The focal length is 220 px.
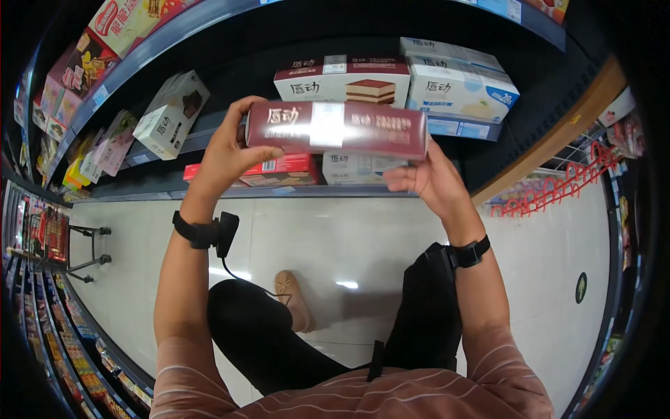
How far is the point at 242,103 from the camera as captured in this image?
244 mm

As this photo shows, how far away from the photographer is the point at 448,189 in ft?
0.877

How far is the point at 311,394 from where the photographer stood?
0.712 ft

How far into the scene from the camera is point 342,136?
0.247 meters

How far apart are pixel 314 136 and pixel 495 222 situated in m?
0.901

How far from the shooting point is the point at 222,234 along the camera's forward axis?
11.71 inches

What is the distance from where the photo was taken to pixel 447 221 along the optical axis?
0.290 meters

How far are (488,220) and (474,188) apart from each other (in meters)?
0.274

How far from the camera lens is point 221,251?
313mm

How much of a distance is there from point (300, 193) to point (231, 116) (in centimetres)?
46.4

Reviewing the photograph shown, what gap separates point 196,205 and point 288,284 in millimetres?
550

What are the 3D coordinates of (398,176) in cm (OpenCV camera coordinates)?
(12.1, -5.0, 32.7)

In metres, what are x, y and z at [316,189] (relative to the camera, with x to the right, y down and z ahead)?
(-0.020, -0.058, 0.687)

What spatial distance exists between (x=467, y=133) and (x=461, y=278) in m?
0.306

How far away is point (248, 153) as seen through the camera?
0.260 meters

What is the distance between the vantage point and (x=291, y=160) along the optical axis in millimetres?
569

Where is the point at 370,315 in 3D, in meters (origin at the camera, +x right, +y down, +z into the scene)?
(0.178, 0.400, 0.715)
